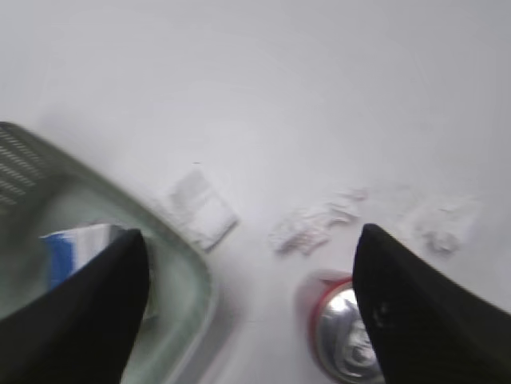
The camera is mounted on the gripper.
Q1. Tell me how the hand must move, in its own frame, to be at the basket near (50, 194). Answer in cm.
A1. left: 17.7, then down: 8.6, then forward: 21.9

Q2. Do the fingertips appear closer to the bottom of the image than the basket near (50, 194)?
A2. yes

